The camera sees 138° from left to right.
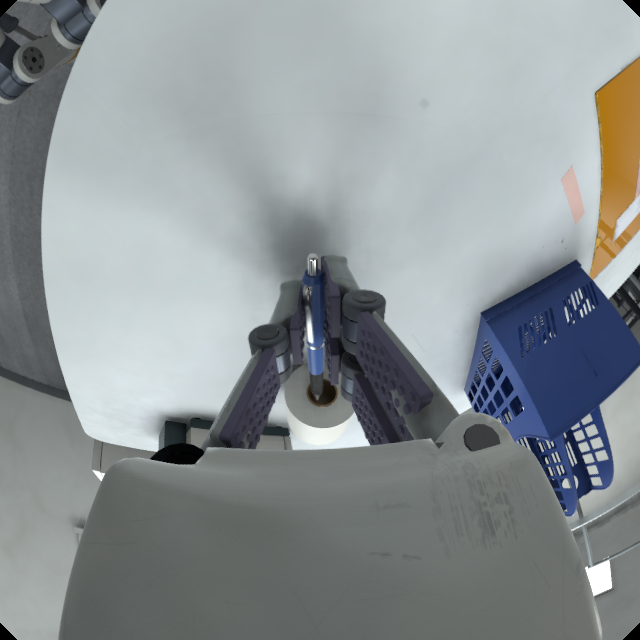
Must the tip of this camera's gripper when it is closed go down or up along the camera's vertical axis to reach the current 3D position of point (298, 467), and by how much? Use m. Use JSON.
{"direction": "down", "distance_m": 0.030}

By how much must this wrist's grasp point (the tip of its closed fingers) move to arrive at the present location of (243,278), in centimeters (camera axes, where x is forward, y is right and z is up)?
(1.7, -4.1, 1.9)

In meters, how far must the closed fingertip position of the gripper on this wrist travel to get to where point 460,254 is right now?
0.117

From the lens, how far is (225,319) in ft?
0.556

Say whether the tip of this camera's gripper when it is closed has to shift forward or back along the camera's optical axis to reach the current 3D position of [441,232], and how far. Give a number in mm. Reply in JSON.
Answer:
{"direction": "forward", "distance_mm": 19}

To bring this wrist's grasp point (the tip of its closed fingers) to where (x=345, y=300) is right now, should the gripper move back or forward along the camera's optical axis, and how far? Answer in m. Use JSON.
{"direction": "back", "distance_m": 0.042}

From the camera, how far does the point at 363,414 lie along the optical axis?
8.9 centimetres

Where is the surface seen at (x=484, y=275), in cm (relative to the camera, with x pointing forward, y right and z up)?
(19.1, 13.8, 3.7)

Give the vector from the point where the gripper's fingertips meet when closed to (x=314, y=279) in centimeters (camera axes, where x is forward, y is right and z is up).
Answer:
(-1.9, 0.0, 1.2)

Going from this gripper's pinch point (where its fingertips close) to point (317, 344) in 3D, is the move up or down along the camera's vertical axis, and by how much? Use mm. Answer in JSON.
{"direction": "down", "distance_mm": 19}

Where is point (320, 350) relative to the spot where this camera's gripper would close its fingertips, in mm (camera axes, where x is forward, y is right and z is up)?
(21, 3, -23)

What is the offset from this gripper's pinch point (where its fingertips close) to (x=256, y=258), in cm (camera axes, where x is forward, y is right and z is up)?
(0.9, -3.2, 2.8)

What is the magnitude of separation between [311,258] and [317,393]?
0.395 feet

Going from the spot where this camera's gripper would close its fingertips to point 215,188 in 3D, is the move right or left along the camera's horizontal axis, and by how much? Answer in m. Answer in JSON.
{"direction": "left", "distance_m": 0.045}

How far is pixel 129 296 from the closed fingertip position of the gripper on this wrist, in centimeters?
11.6

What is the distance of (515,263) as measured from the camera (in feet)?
0.616

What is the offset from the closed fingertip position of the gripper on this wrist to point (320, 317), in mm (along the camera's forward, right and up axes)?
(-1, 3, -4)

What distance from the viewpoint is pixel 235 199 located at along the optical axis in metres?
0.111
